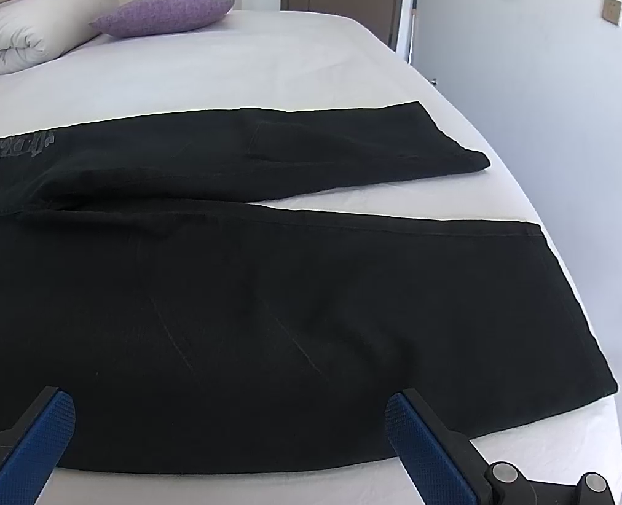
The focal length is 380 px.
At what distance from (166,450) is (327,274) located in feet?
0.542

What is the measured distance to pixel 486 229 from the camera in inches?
13.48

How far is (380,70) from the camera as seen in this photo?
2.364ft

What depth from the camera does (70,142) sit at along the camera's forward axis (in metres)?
0.408

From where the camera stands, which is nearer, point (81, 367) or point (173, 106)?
point (81, 367)

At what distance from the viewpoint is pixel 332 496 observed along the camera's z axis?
0.566 feet

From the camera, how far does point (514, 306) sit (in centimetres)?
27.7

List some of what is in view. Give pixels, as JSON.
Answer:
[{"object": "wall", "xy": [610, 102]}]

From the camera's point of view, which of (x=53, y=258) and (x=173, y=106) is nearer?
(x=53, y=258)

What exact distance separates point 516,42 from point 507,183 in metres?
1.047

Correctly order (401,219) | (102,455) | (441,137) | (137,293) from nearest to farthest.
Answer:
(102,455) → (137,293) → (401,219) → (441,137)

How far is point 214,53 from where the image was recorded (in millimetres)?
732

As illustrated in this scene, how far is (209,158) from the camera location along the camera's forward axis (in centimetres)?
38.4

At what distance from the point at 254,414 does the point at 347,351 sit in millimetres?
72

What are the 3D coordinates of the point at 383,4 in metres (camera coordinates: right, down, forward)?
(0.594, -1.710, 2.220)

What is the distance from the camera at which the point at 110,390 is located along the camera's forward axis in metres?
0.192

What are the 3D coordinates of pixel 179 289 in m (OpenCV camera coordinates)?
(-0.092, 0.026, 0.256)

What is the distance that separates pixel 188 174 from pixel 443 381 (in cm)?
28.6
